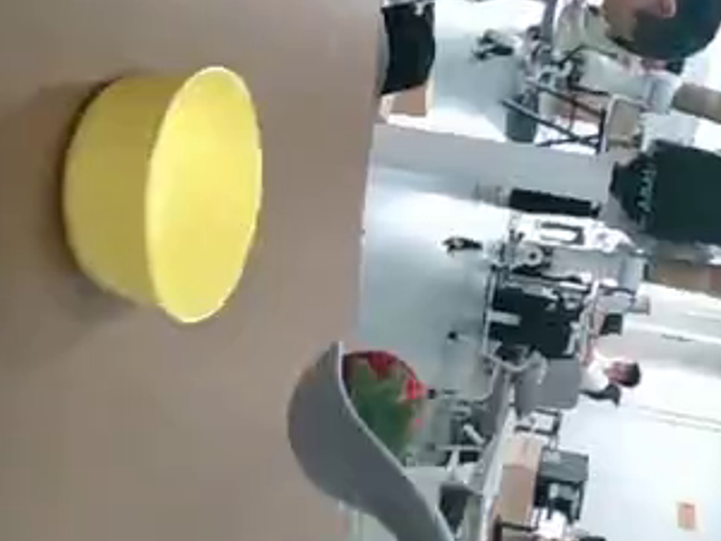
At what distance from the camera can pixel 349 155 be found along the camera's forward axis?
2.611 ft

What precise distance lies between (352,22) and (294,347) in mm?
257

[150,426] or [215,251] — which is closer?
[215,251]

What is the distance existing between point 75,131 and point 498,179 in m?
2.094

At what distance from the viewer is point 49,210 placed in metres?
0.418

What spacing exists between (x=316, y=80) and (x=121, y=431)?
0.994ft

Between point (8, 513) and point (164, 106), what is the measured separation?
0.187 metres

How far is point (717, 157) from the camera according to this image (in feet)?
7.127

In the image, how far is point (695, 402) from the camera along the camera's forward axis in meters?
6.778

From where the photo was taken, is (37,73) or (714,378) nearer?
(37,73)

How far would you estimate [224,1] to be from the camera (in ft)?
1.769

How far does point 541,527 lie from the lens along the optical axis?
9.569ft

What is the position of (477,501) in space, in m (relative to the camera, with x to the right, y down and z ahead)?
(0.322, 0.637, 2.526)

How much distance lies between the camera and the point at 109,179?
404 millimetres

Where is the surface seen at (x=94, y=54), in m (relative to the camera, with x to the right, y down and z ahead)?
(-0.113, -0.093, 0.432)

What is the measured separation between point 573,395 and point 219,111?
5374 mm

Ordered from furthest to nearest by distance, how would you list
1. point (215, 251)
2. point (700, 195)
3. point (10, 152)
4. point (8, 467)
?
point (700, 195) → point (215, 251) → point (8, 467) → point (10, 152)

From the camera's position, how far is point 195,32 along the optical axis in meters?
0.513

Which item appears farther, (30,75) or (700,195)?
(700,195)

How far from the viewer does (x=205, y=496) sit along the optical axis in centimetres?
62.4

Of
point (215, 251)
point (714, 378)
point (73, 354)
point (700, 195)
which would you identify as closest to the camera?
point (73, 354)

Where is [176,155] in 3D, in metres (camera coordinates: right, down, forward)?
(-0.088, -0.056, 0.483)

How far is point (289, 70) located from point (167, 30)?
0.164 metres
